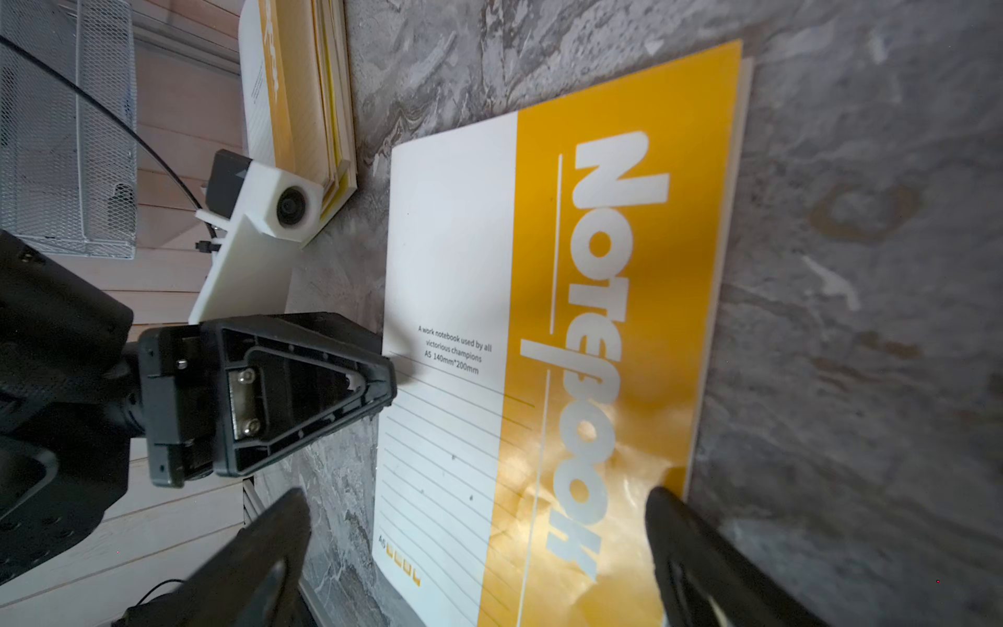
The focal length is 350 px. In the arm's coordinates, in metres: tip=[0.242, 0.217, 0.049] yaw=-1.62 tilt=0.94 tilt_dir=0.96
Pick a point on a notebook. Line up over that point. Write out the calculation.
Notebook: at (562, 207)
Where the gripper would land: (569, 467)
Gap right in the image ≈ -0.003 m
Gap up in the image ≈ 0.083 m
Image right, in the arm's axes = (cos(yaw), sin(yaw)) = (cos(-1.62), sin(-1.62)) = (-0.049, -0.999)
Image up, in the arm's axes = (-sin(yaw), cos(yaw)) = (0.999, -0.049)
Move = gap right × image right + gap up × image up = -0.003 × (-0.049, -0.999) + 0.083 × (0.999, -0.049) = (0.083, -0.001) m
Target = tip + move = (0.242, 0.217) + (0.083, -0.001) = (0.325, 0.216) m
Distance to move = √(0.083² + (-0.001)²) = 0.083 m
Lined up before moving (within 0.02 m)? 0.083 ≥ 0.02, so no
